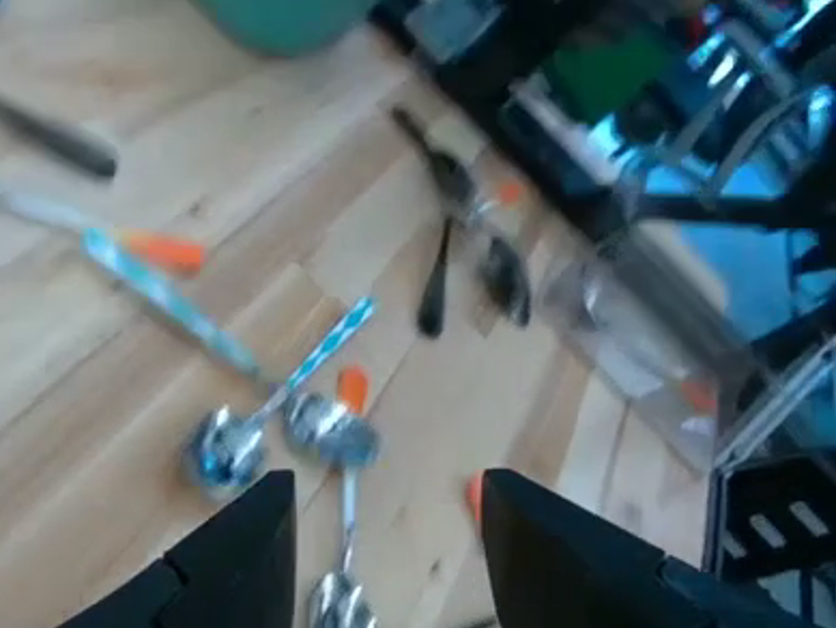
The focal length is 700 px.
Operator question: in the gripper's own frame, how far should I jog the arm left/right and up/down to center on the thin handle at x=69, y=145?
It's 14.3 centimetres to the left and 4.8 centimetres up in the gripper's frame.
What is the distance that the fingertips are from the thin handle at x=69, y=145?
Distance is 31.6 centimetres.
